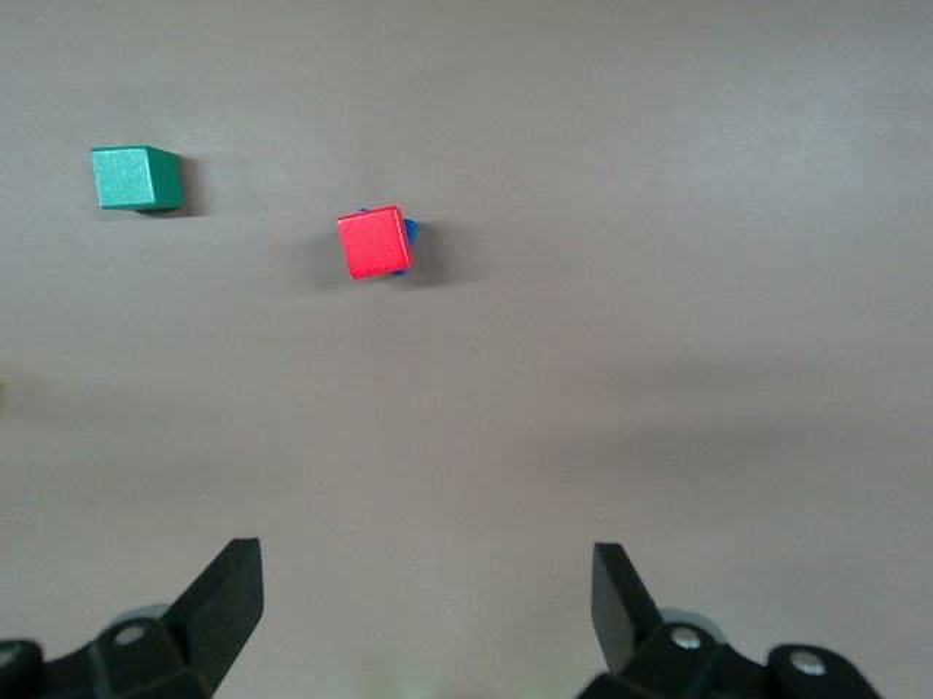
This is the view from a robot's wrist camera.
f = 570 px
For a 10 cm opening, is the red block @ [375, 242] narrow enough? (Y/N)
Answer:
Y.
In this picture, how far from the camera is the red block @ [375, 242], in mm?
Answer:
That's 450 mm.
